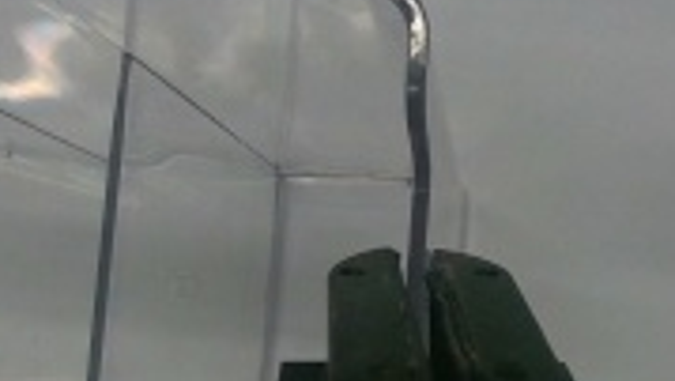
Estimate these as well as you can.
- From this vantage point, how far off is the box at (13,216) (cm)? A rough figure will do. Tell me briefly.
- About 20 centimeters.
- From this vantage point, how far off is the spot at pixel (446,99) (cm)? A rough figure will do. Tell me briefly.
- About 19 centimeters.
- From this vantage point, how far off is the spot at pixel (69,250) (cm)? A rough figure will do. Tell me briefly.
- About 20 centimeters.
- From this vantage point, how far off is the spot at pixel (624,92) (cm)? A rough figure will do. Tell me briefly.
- About 18 centimeters.
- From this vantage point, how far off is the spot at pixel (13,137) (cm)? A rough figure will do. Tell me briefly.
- About 21 centimeters.
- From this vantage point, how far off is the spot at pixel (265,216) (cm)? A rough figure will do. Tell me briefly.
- About 19 centimeters.
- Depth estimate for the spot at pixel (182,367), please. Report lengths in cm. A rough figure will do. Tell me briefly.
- Around 19 centimeters.
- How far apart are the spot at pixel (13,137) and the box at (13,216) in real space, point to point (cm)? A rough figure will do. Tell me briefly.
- About 2 centimeters.
